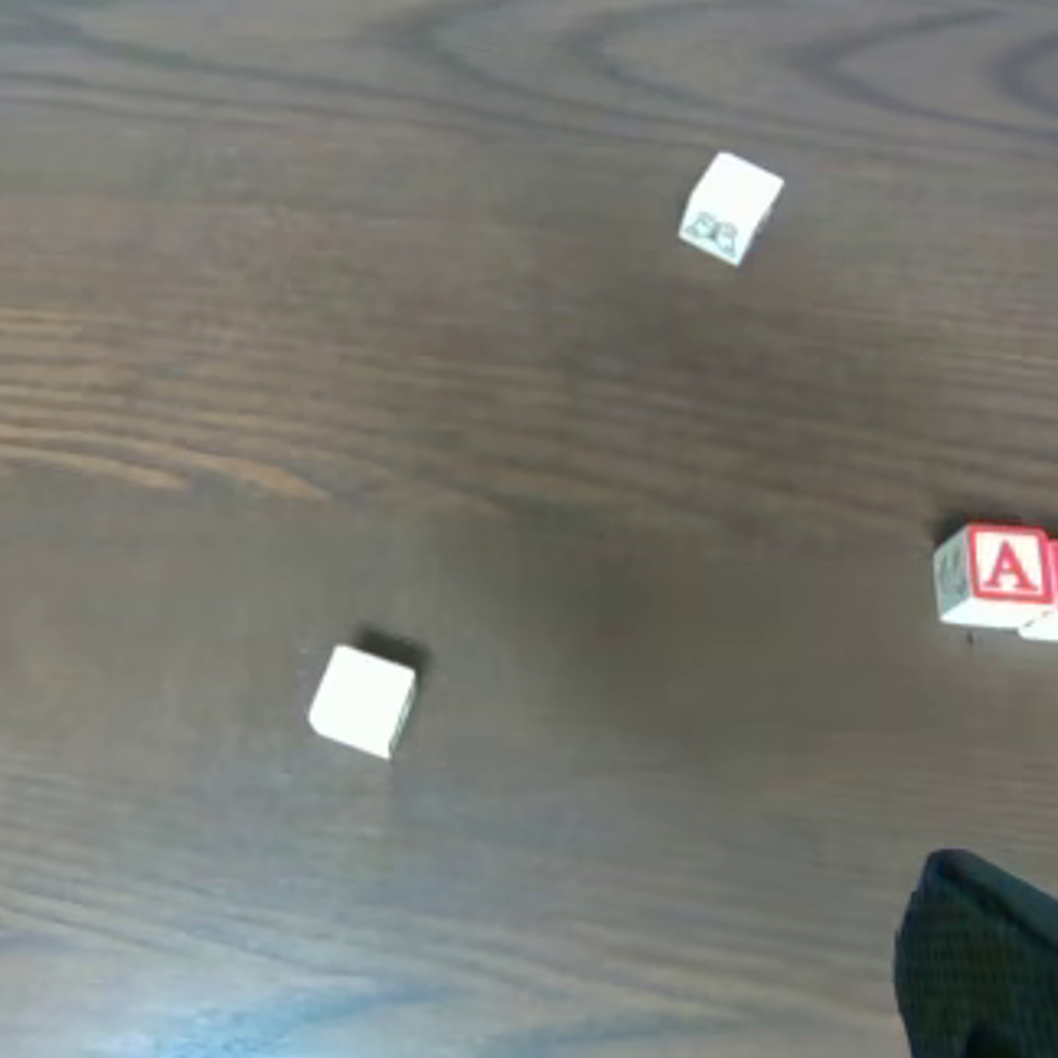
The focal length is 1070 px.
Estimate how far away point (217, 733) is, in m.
0.411
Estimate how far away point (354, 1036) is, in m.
0.372
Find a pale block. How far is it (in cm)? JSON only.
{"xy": [370, 687], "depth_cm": 38.4}
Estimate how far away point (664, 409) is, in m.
0.450
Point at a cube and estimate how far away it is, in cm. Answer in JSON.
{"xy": [994, 586], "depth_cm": 38.6}
